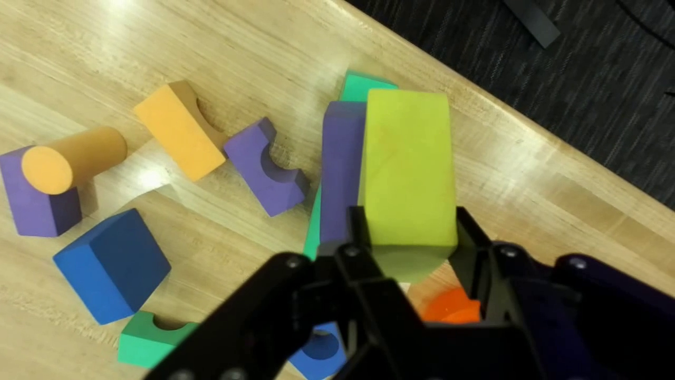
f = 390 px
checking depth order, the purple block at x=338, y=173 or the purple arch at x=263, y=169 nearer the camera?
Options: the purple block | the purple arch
the purple block
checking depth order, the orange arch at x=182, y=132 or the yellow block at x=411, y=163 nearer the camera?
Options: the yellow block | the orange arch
the yellow block
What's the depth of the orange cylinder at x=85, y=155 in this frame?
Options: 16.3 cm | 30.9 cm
30.9 cm
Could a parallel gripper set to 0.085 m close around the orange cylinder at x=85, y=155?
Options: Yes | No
Yes
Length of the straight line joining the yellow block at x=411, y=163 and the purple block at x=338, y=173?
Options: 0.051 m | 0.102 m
0.051 m
